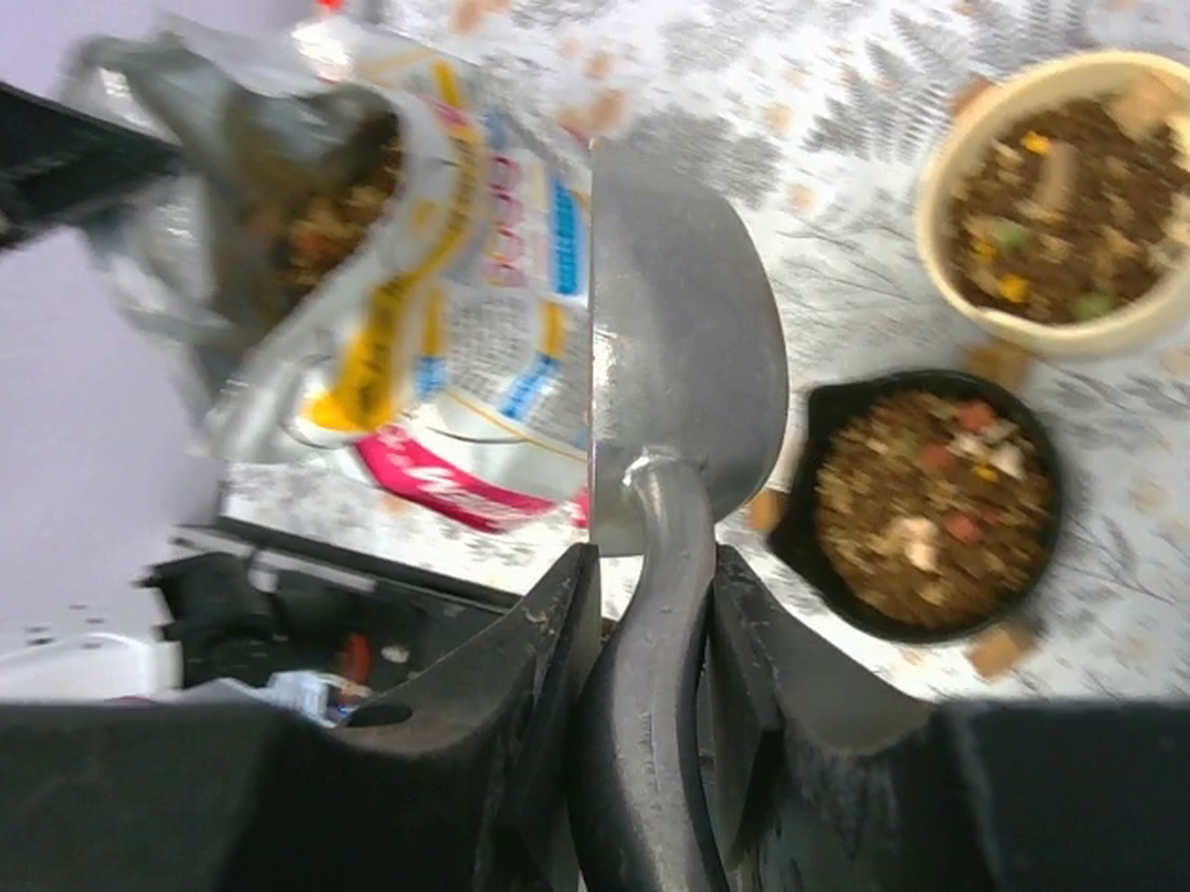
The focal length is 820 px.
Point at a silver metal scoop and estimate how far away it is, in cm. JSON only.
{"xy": [690, 354], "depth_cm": 15.0}
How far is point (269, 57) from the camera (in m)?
0.373
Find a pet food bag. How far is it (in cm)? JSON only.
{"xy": [350, 269], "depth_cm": 30.9}
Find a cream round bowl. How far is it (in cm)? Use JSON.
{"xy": [1062, 80], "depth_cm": 35.8}
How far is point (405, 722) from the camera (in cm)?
6.8
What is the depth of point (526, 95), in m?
0.628
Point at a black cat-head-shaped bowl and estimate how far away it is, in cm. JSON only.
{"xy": [839, 401], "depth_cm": 39.1}
